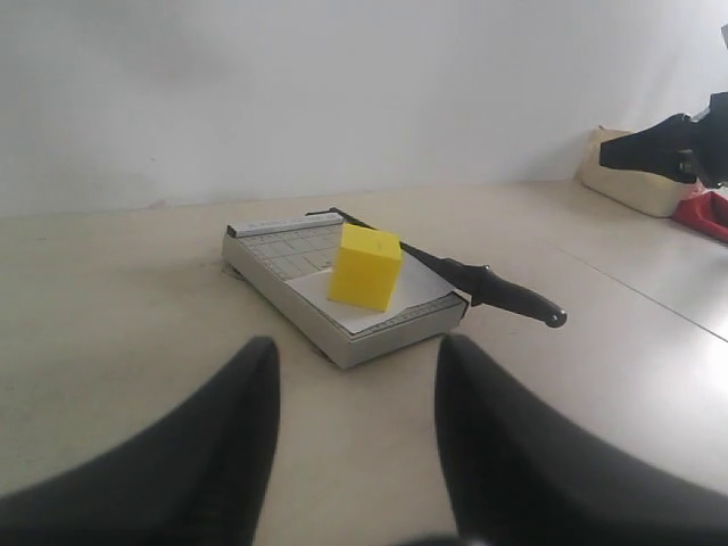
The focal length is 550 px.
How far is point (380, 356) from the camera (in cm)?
54.4
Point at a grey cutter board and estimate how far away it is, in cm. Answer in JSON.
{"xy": [284, 255], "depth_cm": 60.2}
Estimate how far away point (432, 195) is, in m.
1.03
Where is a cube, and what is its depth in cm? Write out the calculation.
Position in the image: (367, 264)
Edge pixels: (358, 305), (375, 230)
Span in pixels = √((375 - 358)² + (305 - 230)²) = 77 px
Real span ≈ 7.8 cm
Distance = focal length × real span / span in pixels = 550 × 7.8 / 77 = 55.7 cm
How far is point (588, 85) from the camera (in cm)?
125.0
